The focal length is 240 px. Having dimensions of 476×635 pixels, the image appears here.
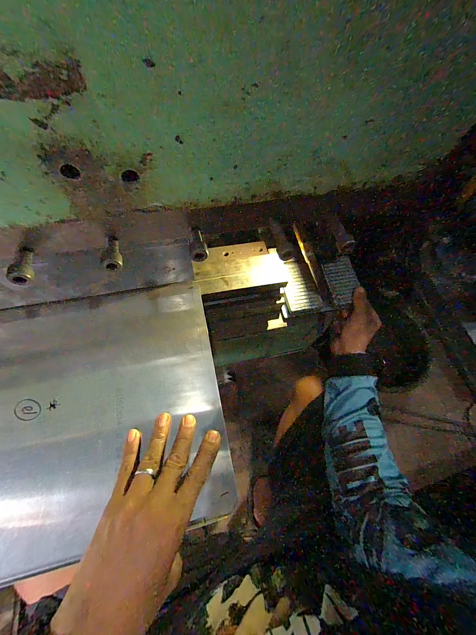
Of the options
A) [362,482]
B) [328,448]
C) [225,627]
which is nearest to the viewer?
[225,627]

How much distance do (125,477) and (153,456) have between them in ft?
0.097

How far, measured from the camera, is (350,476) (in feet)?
1.183

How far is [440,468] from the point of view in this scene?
337mm

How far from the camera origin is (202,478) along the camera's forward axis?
24.3 cm

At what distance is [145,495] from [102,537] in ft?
0.126

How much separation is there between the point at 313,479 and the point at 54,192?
494 mm

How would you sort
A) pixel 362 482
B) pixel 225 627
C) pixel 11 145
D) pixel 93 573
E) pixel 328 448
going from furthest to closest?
pixel 328 448, pixel 362 482, pixel 225 627, pixel 93 573, pixel 11 145

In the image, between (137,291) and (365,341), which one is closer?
(137,291)

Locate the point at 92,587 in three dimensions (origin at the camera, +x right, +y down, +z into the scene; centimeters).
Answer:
(-10.5, 19.4, 17.3)

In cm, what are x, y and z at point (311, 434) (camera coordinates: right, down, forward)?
(13.4, 21.1, 43.4)

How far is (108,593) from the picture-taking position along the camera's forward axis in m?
0.171

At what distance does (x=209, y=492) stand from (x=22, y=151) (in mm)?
326

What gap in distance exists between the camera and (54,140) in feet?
0.481

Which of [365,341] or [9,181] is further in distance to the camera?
[365,341]

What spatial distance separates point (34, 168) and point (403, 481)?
54.1 cm

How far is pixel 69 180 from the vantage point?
16.9 centimetres

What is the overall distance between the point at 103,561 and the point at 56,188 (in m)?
0.279

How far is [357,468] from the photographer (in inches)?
14.13

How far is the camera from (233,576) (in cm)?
36.3

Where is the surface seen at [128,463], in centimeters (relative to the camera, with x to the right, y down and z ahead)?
(-11.5, 15.4, 25.3)

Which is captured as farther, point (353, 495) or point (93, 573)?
point (353, 495)

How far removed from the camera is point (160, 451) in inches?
10.33
